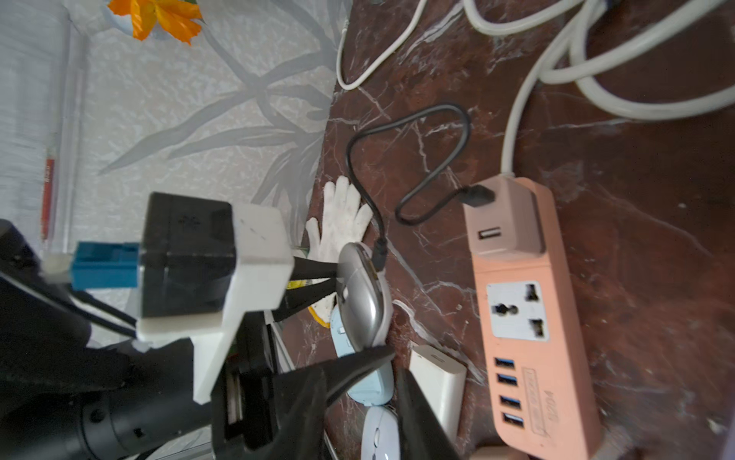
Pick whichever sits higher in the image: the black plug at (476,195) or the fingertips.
the black plug at (476,195)
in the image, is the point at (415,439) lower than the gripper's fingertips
yes
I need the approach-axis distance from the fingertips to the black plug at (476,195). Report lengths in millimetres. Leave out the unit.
72
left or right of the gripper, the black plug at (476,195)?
right
